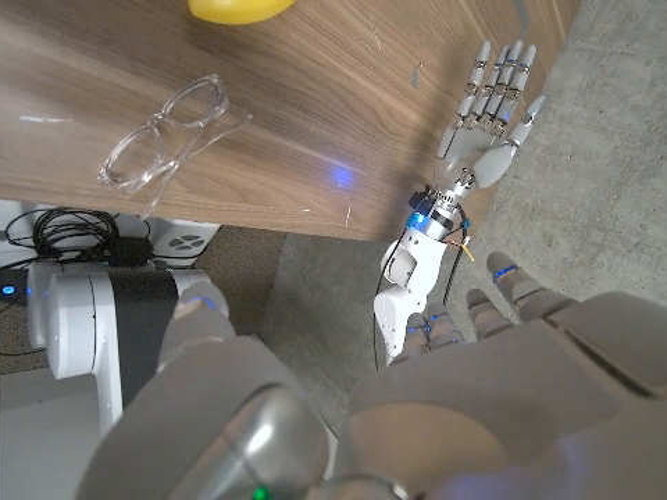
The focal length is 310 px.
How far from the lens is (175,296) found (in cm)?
60.2

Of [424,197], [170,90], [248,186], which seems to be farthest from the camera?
[424,197]

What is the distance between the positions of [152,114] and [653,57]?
97.8 centimetres

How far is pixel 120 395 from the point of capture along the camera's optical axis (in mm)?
532

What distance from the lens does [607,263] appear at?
64.9 cm

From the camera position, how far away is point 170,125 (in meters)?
0.330

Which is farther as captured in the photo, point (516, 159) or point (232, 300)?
point (232, 300)

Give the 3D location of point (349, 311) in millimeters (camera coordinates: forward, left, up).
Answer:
(1287, -75, -241)

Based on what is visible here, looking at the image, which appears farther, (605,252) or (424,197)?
(605,252)

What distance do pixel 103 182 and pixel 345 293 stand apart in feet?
3.449

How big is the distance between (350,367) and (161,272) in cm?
85.1

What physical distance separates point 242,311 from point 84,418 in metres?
0.692

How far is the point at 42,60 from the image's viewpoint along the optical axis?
26.9 centimetres

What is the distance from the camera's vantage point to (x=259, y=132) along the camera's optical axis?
0.383 metres

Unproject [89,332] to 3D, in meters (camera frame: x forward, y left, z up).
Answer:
(0.518, 0.361, -0.117)

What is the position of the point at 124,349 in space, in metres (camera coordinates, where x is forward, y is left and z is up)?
(0.540, 0.328, -0.148)

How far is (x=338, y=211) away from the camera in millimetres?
511

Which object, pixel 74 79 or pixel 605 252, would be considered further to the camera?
pixel 605 252

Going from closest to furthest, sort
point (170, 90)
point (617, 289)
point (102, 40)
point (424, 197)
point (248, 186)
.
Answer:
point (102, 40)
point (170, 90)
point (248, 186)
point (424, 197)
point (617, 289)

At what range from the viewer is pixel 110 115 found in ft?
0.995

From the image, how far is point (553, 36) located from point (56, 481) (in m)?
1.701

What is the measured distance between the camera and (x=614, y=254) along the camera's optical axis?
64.1 centimetres

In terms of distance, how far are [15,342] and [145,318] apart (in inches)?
35.90
